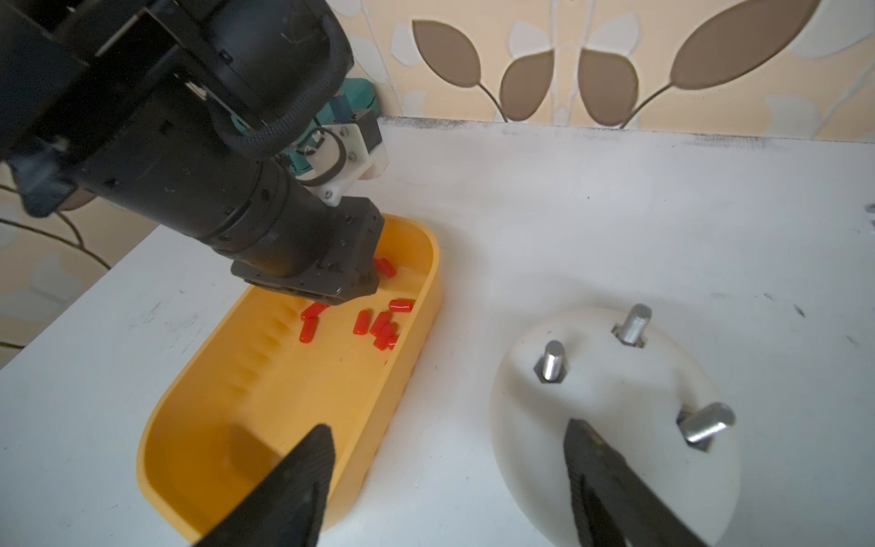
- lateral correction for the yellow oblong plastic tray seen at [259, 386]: left
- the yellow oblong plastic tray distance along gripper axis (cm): 15.4
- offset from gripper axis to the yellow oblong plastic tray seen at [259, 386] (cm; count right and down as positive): -18.1, 14.1
